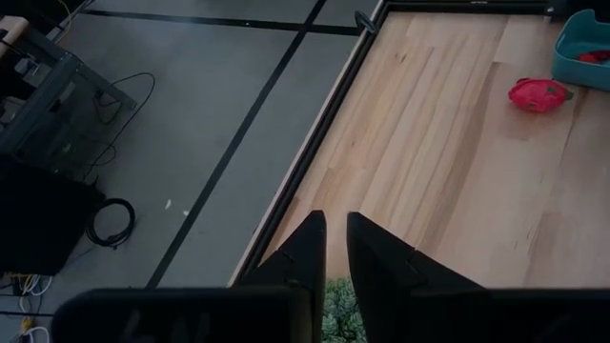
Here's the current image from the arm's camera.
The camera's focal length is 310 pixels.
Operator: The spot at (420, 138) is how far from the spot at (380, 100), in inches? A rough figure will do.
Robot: Around 5 in.
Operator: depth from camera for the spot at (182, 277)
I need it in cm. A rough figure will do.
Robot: Estimated at 164 cm.
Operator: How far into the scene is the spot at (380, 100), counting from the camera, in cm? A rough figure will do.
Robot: I'd estimate 63 cm.
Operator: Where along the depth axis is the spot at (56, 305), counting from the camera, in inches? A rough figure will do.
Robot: Close to 74 in.
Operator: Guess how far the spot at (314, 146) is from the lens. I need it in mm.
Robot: Depth: 628 mm.
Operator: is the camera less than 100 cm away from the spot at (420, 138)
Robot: Yes
